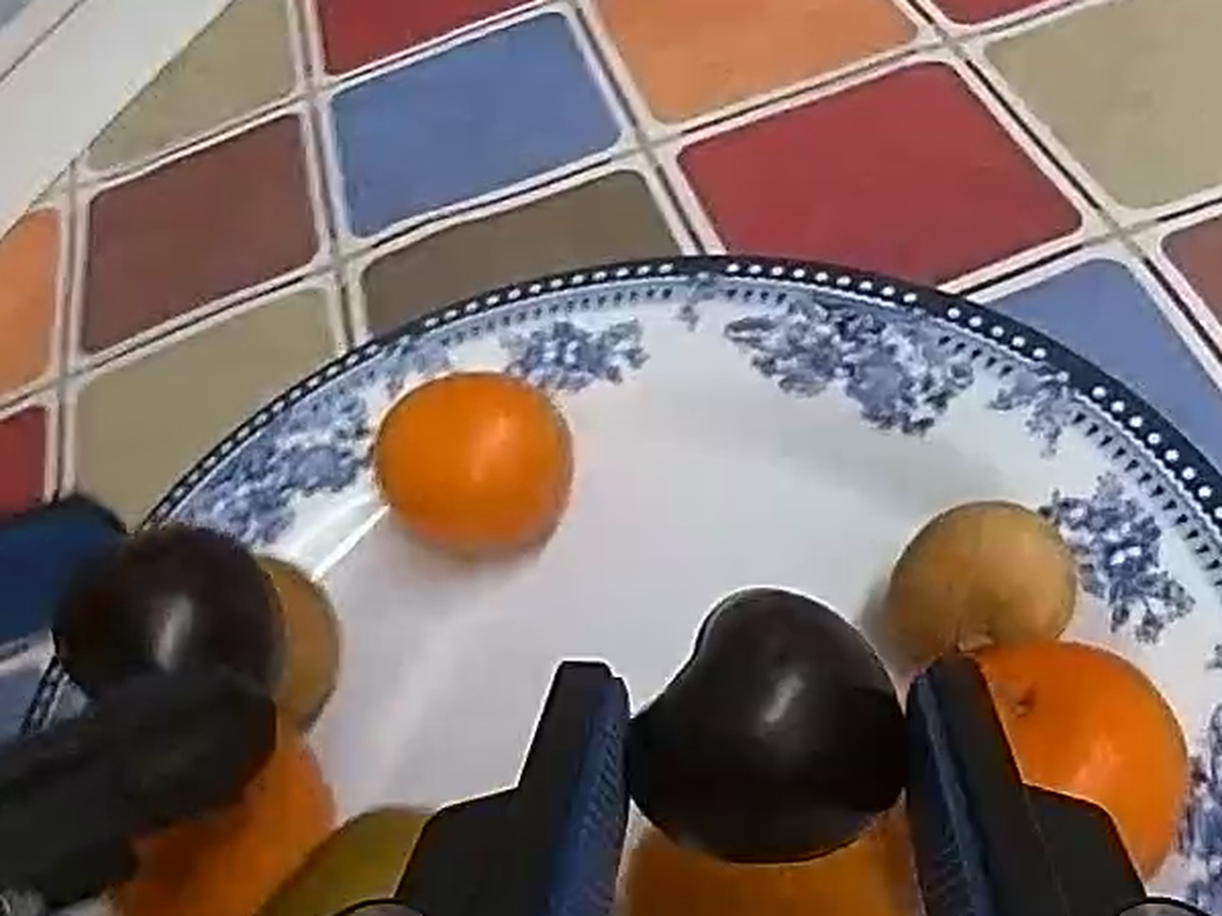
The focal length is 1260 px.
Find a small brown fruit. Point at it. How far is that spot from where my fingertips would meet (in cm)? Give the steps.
Where the fingertips would meet: at (775, 709), depth ~ 12.9 cm
Small brown fruit: at (990, 572), depth ~ 17.3 cm
Forward = object depth - fingertip depth = 17.3 - 12.9 = 4.4 cm
Right of the fingertips ~ 3.0 cm
Down from the fingertips ~ -0.7 cm
Total distance = sqrt(forward**2 + right**2 + down**2) = sqrt(4.4**2 + 3.0**2 + (-0.7)**2) = 5.4 cm
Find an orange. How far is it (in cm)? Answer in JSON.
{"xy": [1092, 727], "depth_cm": 14.6}
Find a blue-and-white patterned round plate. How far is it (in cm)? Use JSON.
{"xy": [774, 423], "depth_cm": 21.8}
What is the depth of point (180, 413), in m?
0.255
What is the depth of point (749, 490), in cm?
21.2
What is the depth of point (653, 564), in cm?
20.7
